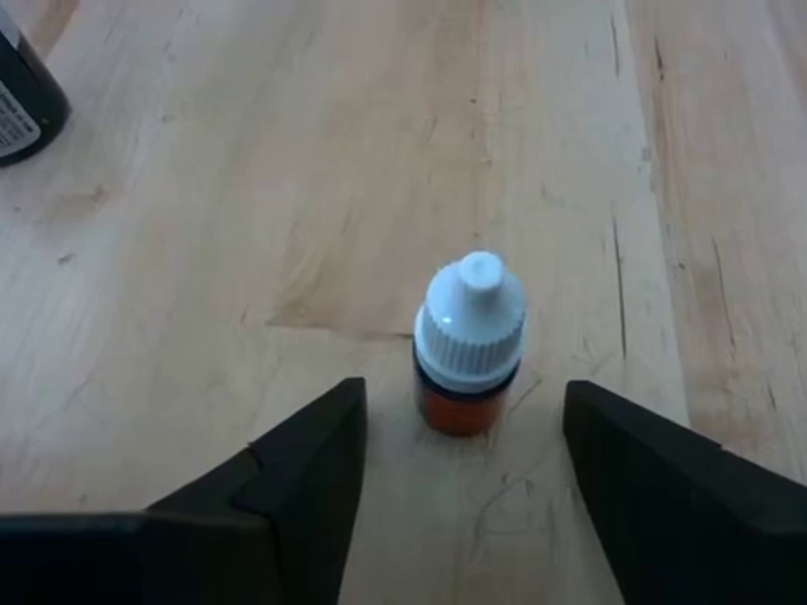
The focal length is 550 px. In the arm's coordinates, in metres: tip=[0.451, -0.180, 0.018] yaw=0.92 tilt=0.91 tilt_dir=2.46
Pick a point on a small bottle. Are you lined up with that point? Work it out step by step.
Small bottle: pixel (468, 343)
Where the gripper would land if lowered vertically: (468, 402)
Offset right in the picture ≈ -0.004 m
Offset up in the picture ≈ -0.005 m (as if seen from straight overhead; perspective puts the point's pixel above the landing spot)
Picture right, in the arm's axes = (cos(yaw), sin(yaw)) = (cos(0.92), sin(0.92)) = (0.606, 0.796)
Picture up, in the arm's axes = (-sin(yaw), cos(yaw)) = (-0.796, 0.606)
Move = offset right × picture right + offset up × picture up = -0.004 × (0.606, 0.796) + (-0.005) × (-0.796, 0.606) = (0.002, -0.006) m
Target = tip + move = (0.451, -0.180) + (0.002, -0.006) = (0.453, -0.186) m
Length of the move = √(0.002² + (-0.006)²) = 0.006 m
Lined up (within 0.02 m)? 0.006 < 0.02, so yes
